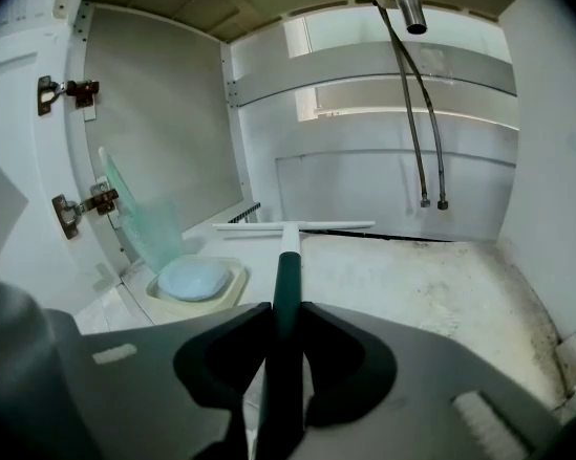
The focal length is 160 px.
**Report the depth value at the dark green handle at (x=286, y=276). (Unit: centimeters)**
12.2

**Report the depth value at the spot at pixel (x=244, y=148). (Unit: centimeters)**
47.4

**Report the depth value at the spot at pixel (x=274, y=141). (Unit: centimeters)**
43.1

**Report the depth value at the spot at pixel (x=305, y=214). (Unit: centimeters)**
50.2

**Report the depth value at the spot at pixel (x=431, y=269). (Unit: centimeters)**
13.9

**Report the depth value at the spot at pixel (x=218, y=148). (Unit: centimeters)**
38.4

